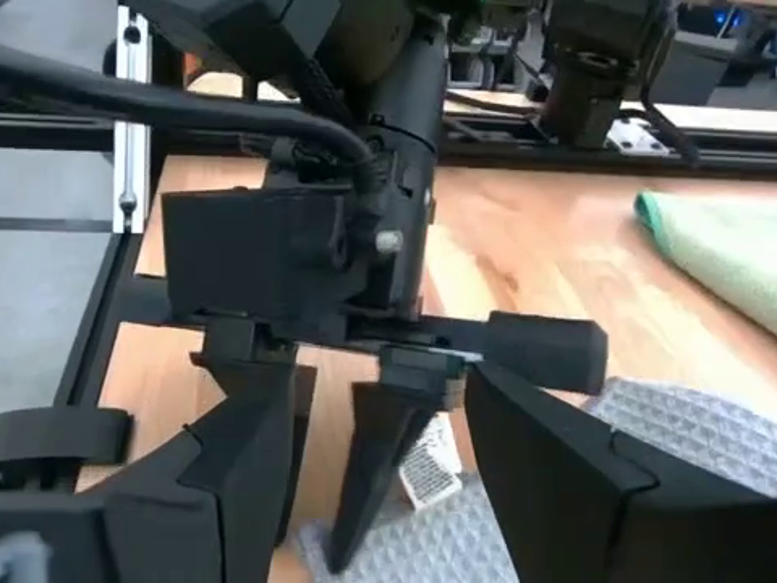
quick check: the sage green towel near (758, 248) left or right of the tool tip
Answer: Right.
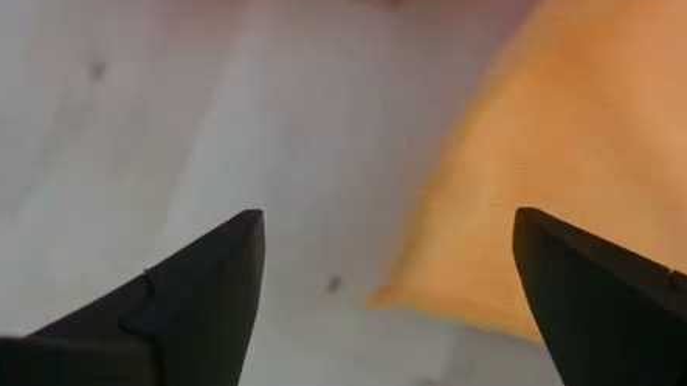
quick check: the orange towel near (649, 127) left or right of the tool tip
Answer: Right.
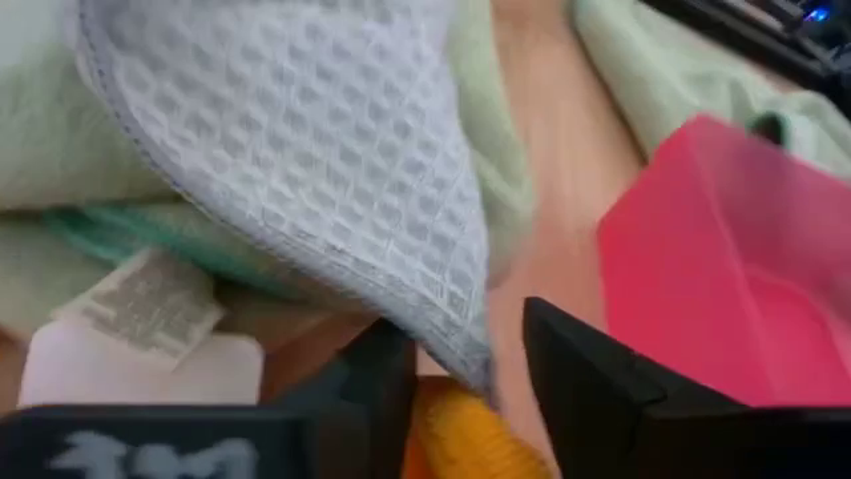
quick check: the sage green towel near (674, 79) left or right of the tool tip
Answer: Right.
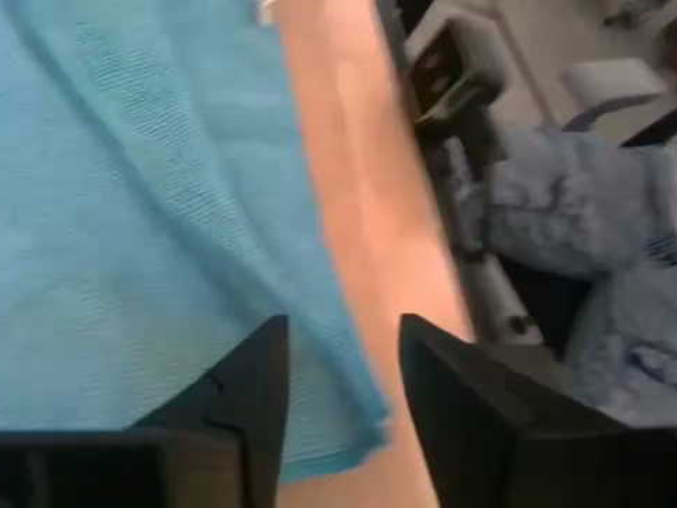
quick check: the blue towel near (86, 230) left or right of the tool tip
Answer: Left.
